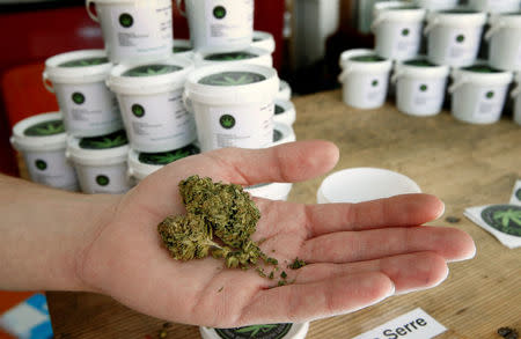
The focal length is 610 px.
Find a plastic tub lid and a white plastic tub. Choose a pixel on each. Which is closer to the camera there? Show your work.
Plastic tub lid: pixel (364, 185), depth ~ 62.8 cm
White plastic tub: pixel (261, 334), depth ~ 47.7 cm
Depths: 47.7 < 62.8
Closer to the camera: white plastic tub
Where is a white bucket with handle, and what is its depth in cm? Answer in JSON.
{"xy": [478, 94], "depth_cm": 88.7}
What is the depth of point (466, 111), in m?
0.916
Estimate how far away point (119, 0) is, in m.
0.631
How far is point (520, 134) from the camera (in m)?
0.863
